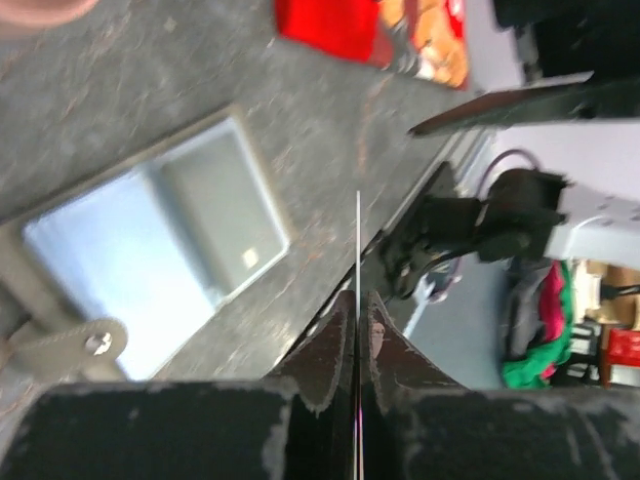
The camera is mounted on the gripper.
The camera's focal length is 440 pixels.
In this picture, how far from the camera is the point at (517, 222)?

40.4 cm

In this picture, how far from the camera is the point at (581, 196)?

39.7 cm

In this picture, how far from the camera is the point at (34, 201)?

20.7 cm

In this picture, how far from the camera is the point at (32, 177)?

20.6 cm

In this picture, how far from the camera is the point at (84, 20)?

22.1 cm

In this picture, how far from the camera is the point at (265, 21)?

31.0 cm

